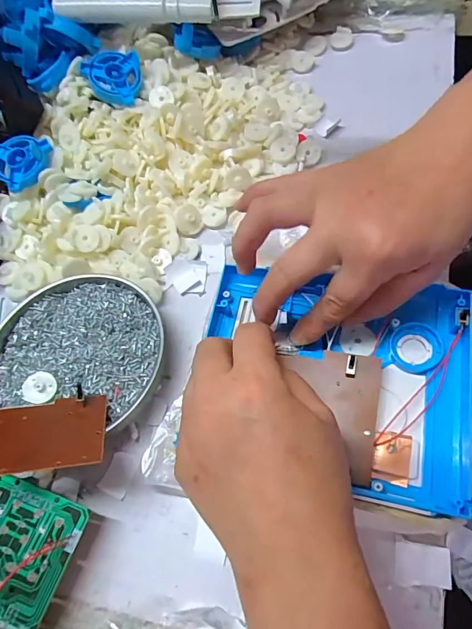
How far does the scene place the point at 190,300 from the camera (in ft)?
1.086

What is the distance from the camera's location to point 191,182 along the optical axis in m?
0.364

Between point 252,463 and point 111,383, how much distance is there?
157 millimetres

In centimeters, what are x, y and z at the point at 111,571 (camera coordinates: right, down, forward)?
(-8.0, 16.4, 25.7)

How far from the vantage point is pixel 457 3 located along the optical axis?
1.374ft

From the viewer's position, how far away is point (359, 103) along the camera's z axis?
1.281 ft

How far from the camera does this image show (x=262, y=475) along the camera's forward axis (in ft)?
0.578

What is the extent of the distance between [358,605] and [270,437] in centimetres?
7.0

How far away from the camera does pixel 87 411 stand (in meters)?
0.276

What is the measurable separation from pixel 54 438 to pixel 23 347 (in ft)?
0.340

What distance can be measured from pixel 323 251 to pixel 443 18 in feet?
1.254

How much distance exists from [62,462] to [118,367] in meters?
0.090

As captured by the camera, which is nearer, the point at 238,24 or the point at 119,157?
the point at 119,157

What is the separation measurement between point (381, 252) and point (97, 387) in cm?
21.8

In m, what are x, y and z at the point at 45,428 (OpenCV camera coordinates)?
(-0.121, 0.073, 0.257)

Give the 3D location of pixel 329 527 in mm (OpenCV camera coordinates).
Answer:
(39, 89, 168)

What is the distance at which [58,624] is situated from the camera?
250mm

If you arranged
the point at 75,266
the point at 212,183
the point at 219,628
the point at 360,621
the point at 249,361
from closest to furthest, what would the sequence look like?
1. the point at 360,621
2. the point at 249,361
3. the point at 219,628
4. the point at 75,266
5. the point at 212,183

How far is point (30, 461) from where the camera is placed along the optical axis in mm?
225

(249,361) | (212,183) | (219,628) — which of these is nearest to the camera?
(249,361)

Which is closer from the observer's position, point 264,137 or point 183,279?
point 183,279

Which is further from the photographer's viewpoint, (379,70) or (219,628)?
(379,70)

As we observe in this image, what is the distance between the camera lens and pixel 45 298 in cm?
32.8
